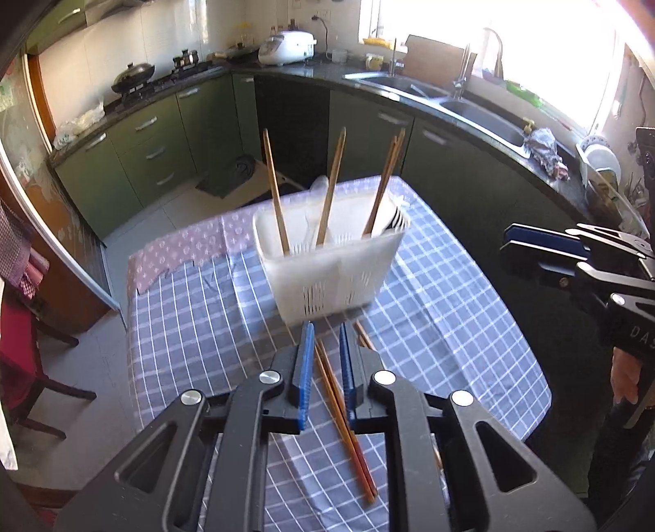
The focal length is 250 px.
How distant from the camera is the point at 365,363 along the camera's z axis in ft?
0.291

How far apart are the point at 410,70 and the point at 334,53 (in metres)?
0.514

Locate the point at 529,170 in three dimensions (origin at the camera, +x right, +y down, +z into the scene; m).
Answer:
(0.596, -0.284, 0.512)

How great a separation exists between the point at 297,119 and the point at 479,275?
1.141m

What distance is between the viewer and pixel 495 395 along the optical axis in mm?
270

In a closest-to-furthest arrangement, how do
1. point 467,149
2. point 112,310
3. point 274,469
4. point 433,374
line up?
point 274,469, point 433,374, point 467,149, point 112,310

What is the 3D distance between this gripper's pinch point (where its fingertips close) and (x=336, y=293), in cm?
15.8

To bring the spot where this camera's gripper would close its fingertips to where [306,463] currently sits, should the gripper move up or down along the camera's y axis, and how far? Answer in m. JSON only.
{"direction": "down", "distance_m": 0.194}

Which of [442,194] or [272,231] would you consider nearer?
[272,231]

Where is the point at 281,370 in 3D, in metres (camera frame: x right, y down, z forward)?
(-0.016, 0.038, 0.088)

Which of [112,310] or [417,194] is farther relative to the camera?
[112,310]

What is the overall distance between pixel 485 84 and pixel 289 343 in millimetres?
1357

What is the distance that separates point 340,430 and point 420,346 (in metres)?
0.155

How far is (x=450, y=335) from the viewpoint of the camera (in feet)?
1.074

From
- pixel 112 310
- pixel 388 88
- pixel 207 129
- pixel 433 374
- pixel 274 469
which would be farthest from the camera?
pixel 207 129

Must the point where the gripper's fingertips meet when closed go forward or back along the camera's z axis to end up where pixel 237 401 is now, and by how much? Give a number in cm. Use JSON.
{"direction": "back", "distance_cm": 6.4}

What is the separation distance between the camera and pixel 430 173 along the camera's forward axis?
80.8 cm

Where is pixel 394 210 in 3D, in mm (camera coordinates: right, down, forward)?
(71, -59, 247)

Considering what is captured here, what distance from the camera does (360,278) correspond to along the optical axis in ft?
0.906

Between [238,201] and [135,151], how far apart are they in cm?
78.9

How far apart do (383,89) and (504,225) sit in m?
0.665

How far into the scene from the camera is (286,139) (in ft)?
4.251

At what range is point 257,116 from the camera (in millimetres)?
1332

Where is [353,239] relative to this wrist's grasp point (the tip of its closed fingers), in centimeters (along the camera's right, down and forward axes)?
(3.3, -6.8, 16.0)

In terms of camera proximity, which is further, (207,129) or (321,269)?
(207,129)

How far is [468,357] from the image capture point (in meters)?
0.307

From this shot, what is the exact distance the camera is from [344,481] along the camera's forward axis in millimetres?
216
